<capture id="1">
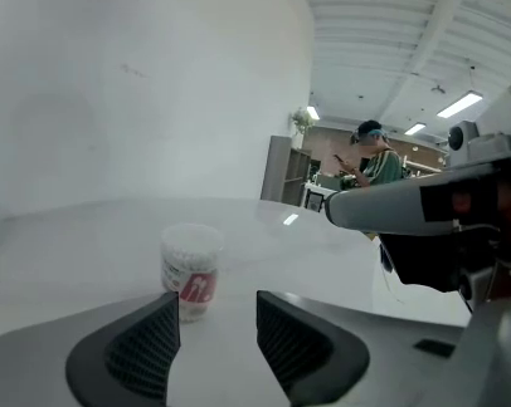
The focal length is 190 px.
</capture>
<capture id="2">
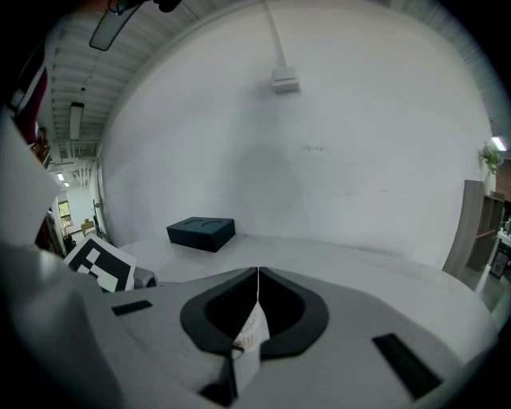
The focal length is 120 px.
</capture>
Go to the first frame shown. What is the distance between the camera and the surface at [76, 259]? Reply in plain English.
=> The distance from the camera to the surface at [76, 259] is 167mm.
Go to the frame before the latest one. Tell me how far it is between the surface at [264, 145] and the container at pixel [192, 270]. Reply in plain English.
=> The distance from the surface at [264, 145] to the container at pixel [192, 270] is 1022mm.
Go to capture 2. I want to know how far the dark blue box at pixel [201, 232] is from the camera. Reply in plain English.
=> The camera sees the dark blue box at pixel [201, 232] at a depth of 357mm.
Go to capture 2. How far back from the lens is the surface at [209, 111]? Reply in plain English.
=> In camera coordinates, the surface at [209, 111] has a depth of 416mm.
